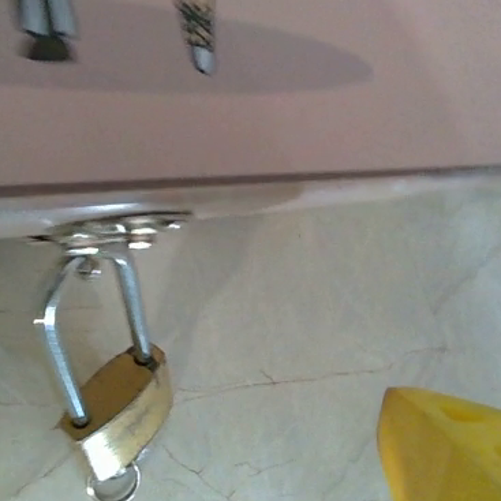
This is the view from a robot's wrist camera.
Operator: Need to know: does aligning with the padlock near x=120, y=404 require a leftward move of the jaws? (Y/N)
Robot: Y
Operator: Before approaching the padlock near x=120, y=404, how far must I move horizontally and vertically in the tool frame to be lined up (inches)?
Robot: left by 0.6; down by 0.9
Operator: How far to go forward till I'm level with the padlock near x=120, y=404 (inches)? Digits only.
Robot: 1.0
